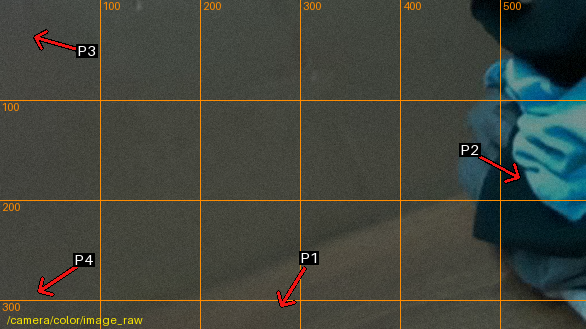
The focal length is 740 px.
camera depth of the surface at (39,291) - 74.0cm
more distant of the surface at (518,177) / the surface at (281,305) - the surface at (281,305)
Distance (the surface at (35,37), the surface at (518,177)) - 41.8cm
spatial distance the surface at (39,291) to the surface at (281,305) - 27.0cm
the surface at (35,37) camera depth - 64.6cm
